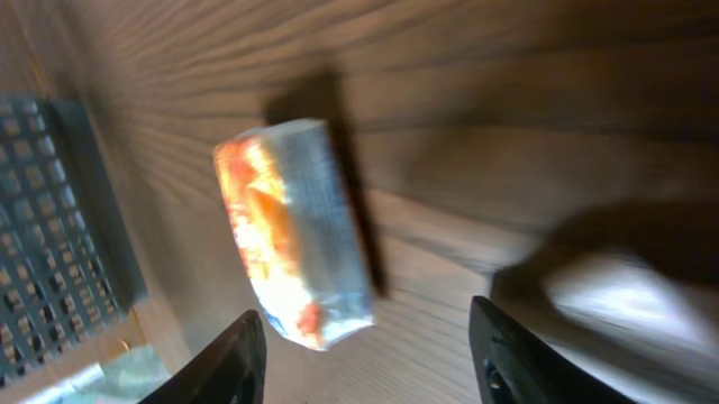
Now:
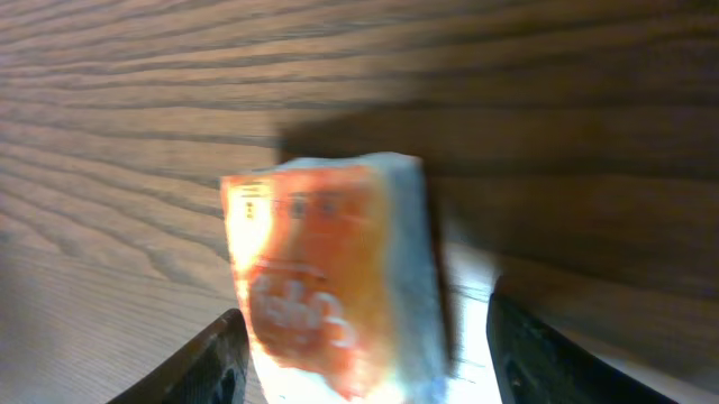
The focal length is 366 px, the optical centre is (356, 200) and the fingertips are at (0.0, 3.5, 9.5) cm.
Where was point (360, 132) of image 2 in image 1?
[303, 102]
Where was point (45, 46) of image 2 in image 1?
[147, 56]
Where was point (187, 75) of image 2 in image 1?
[211, 68]
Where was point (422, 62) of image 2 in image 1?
[326, 40]
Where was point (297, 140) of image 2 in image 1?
[272, 111]
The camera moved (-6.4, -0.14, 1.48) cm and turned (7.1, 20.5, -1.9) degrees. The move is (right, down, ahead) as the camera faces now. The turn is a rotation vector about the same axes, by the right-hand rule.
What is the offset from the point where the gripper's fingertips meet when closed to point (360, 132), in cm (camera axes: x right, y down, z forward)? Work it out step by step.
Same point in image 1: (303, 102)
Lens distortion: small
Corrected for the turn = (303, 102) rotated by (-7.1, -20.5, 1.9) degrees = (162, 137)
Parallax in x = 162 - 360 = -198 px
Pixels from centre = 162 - 356 = -194 px
Depth = (focal length · move right - pixels from centre · move ahead) / parallax = (366 · (-6.4) - (-194) · 1.48) / (-198) = (-2342.4 - (-287.12)) / (-198) = -2055.28 / (-198) = 10.4 cm
Right of the camera = (x - centre x) · depth / focal length = (360 - 356) · 10.4 / 366 = 0.1 cm
Down from the camera = (y - centre y) · depth / focal length = (132 - 200) · 10.4 / 366 = -1.9 cm
Offset = (right, down, depth) - fingertips = (0.1, -1.9, 10.4) - (0.0, 3.5, 9.5) = (0.1, -5.4, 0.9) cm
Between the fingers? no
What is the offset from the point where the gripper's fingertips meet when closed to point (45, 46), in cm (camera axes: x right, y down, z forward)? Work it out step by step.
Same point in image 1: (147, 56)
Lens distortion: small
Corrected for the turn = (147, 56) rotated by (-7.1, -20.5, 1.9) degrees = (-57, 56)
Parallax in x = -57 - 45 = -102 px
Pixels from centre = -57 - 356 = -413 px
Depth = (focal length · move right - pixels from centre · move ahead) / parallax = (366 · (-6.4) - (-413) · 1.48) / (-102) = (-2342.4 - (-611.24)) / (-102) = -1731.16 / (-102) = 17.0 cm
Right of the camera ≈ -14.6 cm
Down from the camera ≈ -7.3 cm
Offset = (right, down, depth) - fingertips = (-14.6, -7.3, 17.0) - (0.0, 3.5, 9.5) = (-14.6, -10.8, 7.5) cm
Between the fingers? no
